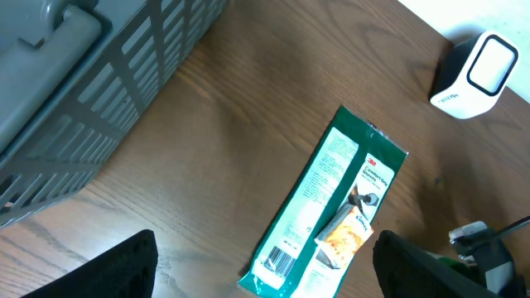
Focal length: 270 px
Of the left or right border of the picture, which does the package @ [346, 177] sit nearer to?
Right
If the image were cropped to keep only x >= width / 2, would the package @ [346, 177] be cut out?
No
